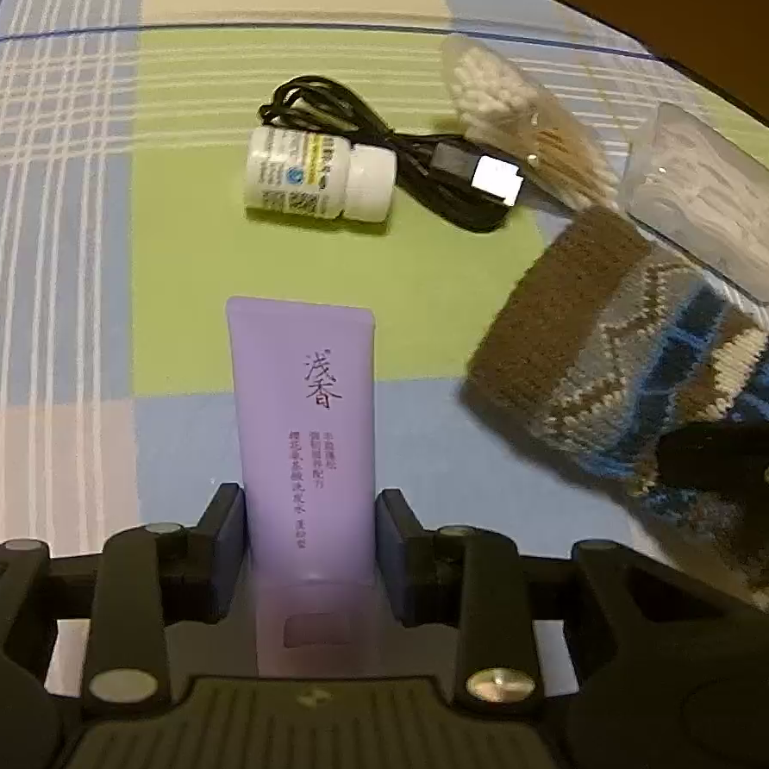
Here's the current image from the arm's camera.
If the gripper ignored the item closer to the image's top edge, which of the small white bottle at [294, 173] or the knitted sock at [615, 345] would it pick?
a: the knitted sock
b: the small white bottle
a

Would choosing the small white bottle at [294, 173] be an error if the request was for whichever of the small white bottle at [294, 173] and the knitted sock at [615, 345] is further left in the image?
a: yes
b: no
b

To set a block down between the knitted sock at [615, 345] and the small white bottle at [294, 173] in the image, which side of the small white bottle at [294, 173] should it go on, right or left?
a: right
b: left
a

